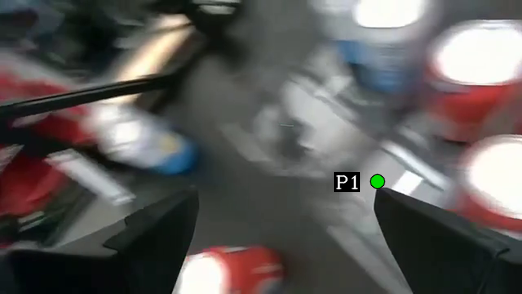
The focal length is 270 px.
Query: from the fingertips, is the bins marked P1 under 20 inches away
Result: yes
